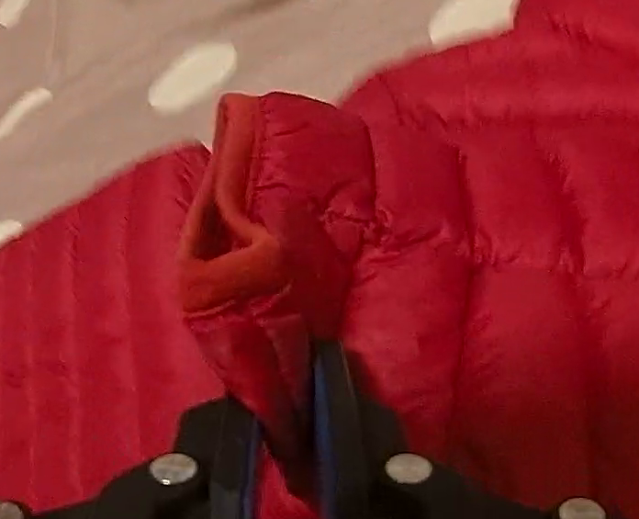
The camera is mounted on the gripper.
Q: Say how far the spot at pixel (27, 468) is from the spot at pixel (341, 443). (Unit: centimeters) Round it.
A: It comes to 18 centimeters.
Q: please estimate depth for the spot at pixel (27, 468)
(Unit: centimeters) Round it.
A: 20 centimeters or so.
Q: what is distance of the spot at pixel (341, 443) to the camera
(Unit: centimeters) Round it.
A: I'd say 9 centimeters.
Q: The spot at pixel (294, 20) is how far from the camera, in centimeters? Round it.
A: 35 centimeters.
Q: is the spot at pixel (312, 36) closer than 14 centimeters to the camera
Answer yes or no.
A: no
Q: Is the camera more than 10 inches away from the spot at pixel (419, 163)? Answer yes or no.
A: no
